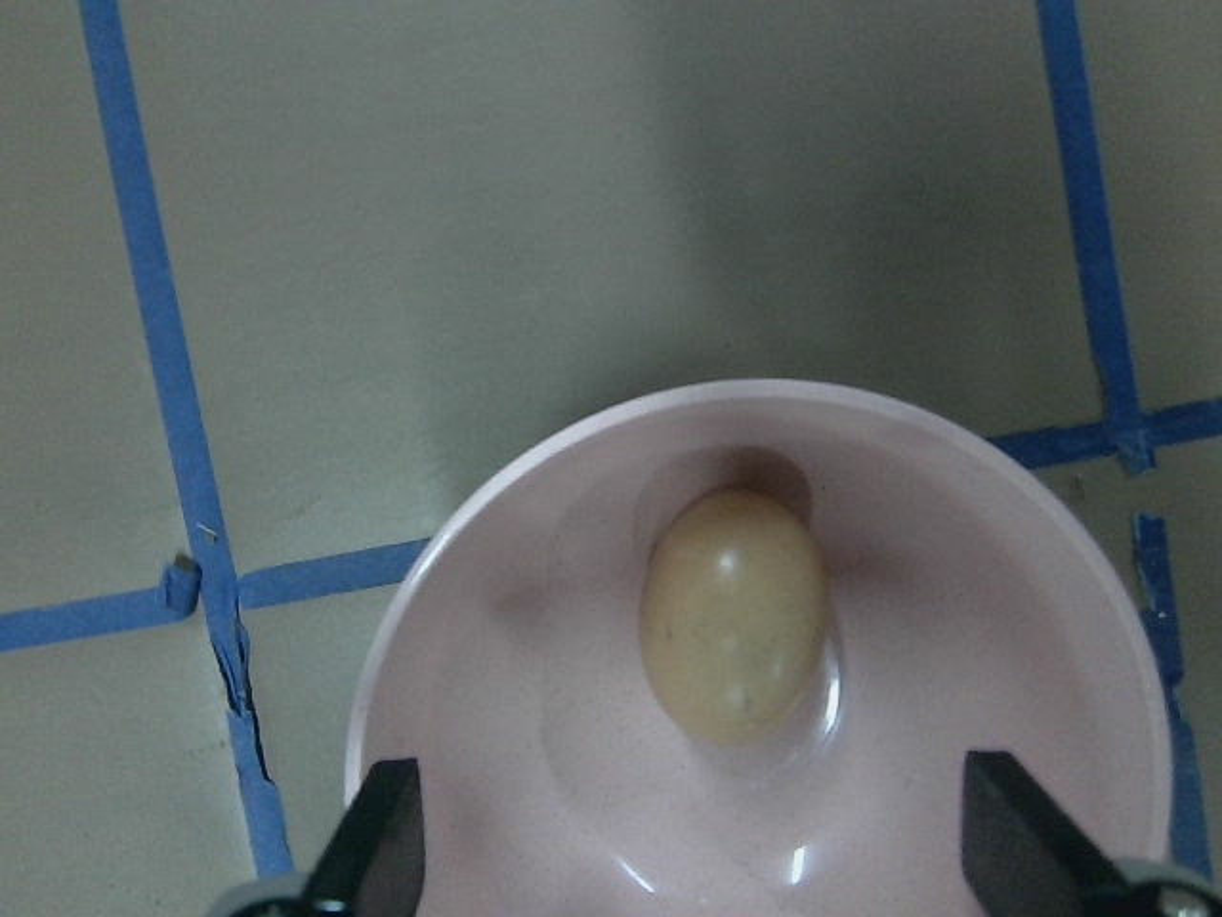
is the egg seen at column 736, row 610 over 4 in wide nope
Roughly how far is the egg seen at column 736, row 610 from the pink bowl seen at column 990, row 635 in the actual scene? about 2.1 in
